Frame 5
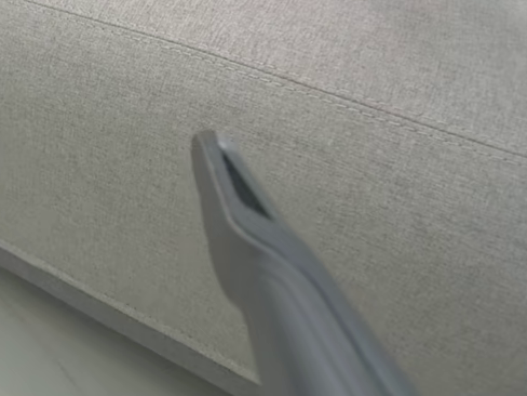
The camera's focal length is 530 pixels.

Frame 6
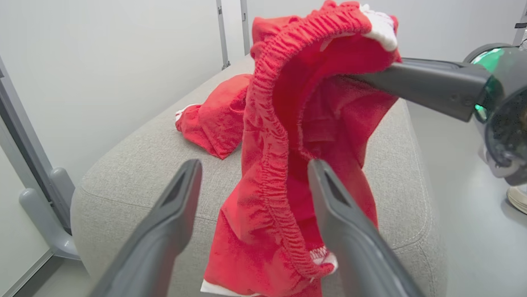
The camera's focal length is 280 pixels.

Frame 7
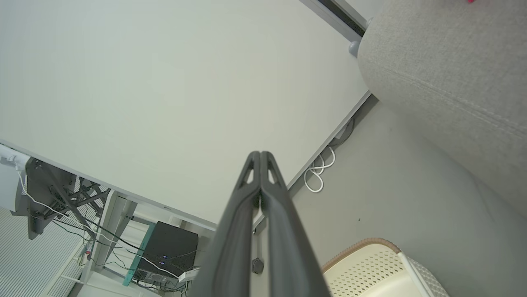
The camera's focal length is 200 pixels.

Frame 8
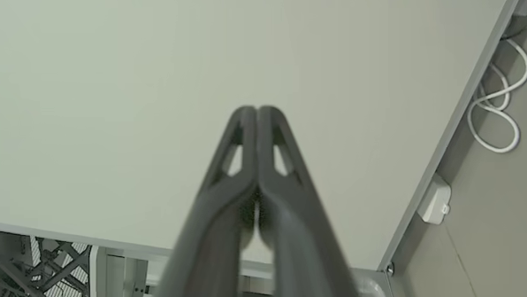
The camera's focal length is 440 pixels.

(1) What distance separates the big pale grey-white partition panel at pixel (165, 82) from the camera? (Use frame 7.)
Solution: 0.659 metres
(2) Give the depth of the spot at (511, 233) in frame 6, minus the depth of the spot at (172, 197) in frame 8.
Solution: -0.255 metres
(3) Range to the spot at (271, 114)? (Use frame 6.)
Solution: 0.122 metres
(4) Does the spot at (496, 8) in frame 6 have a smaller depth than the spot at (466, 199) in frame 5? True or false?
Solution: false
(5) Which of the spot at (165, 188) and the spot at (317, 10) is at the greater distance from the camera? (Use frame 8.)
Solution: the spot at (165, 188)
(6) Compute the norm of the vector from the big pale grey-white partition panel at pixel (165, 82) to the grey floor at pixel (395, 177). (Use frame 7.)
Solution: 0.773 metres
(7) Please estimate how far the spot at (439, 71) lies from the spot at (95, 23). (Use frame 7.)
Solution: 0.809 metres
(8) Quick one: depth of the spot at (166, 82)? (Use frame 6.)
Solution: 1.025 metres
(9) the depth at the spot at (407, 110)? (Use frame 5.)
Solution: 0.298 metres
